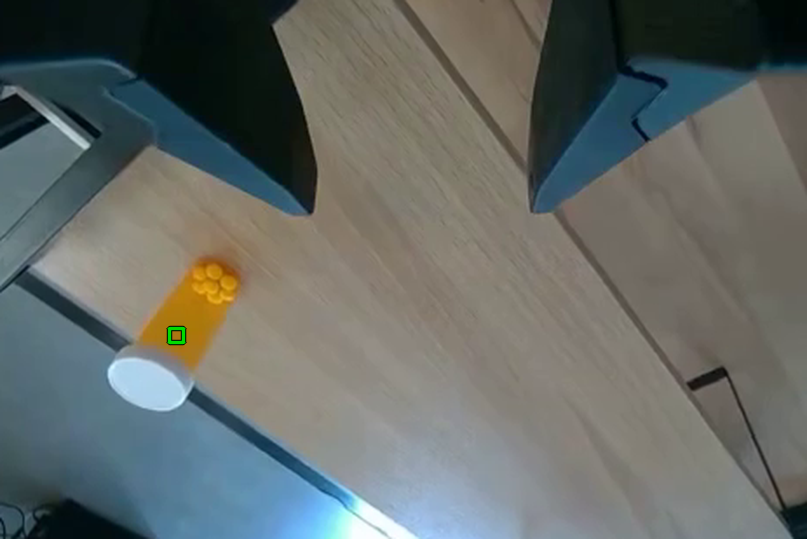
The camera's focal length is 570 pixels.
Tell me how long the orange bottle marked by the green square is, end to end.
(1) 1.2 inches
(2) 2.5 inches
2
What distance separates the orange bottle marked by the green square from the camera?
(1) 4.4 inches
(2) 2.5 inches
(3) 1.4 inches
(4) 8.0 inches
4
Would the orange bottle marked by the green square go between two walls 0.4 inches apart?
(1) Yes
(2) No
2
